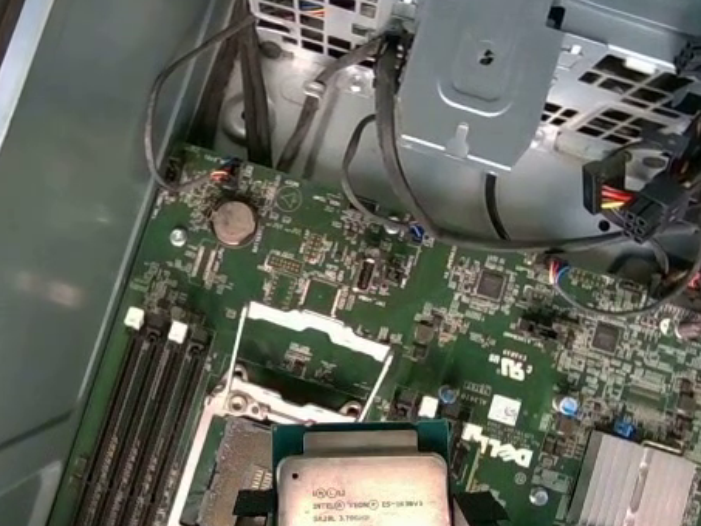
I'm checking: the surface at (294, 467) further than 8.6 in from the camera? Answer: No
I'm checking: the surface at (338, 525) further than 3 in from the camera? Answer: Yes
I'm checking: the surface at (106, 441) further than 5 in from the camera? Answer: Yes
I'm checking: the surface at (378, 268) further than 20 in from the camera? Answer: No
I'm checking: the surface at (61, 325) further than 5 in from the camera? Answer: Yes
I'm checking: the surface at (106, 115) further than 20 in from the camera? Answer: No
